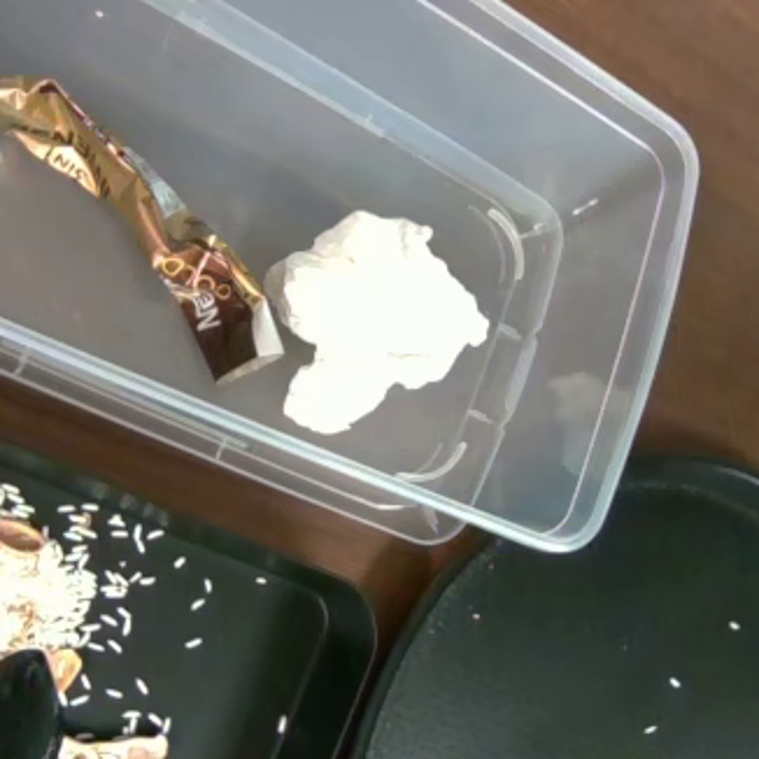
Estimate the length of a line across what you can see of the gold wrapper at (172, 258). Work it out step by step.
Actual span ≈ 13.9 cm
Edges: (8, 78), (267, 362)
Span in pixels = √((267 − 8)² + (362 − 78)²) = 384 px
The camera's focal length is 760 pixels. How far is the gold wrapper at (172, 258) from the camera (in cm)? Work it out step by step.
Depth = focal length × actual span / span in pixels = 760 × 13.9 / 384 = 27.5 cm
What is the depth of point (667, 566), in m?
0.413
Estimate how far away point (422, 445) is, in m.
0.365
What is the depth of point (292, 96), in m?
0.359
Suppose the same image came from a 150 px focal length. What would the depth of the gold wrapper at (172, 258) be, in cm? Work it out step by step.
Depth = focal length × actual span / span in pixels = 150 × 13.9 / 384 = 5.4 cm
